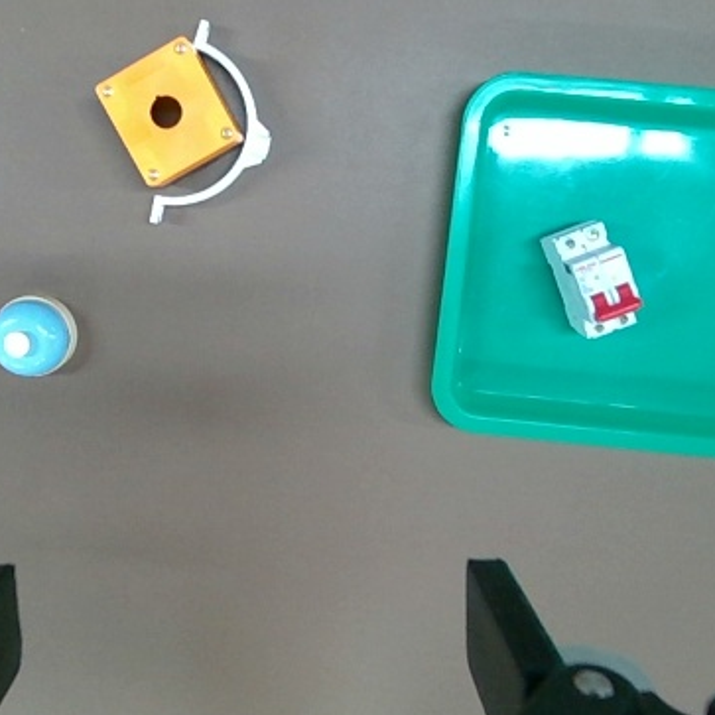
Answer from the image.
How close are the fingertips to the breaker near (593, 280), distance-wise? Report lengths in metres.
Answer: About 0.415 m.
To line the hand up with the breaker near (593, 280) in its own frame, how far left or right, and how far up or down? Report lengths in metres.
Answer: Right 0.217 m / up 0.031 m.
